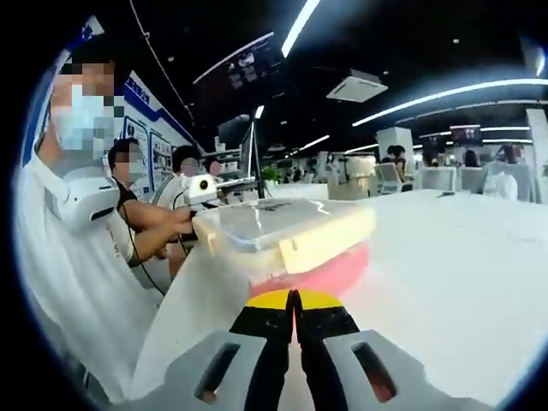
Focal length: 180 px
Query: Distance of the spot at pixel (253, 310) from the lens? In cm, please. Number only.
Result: 8.4
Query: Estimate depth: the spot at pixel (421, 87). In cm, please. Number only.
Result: 241.7
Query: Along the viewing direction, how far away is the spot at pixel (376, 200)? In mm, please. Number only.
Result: 746
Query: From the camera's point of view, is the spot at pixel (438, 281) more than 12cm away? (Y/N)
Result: Y
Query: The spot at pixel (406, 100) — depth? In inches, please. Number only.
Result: 121.6
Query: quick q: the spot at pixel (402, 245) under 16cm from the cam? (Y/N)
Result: N
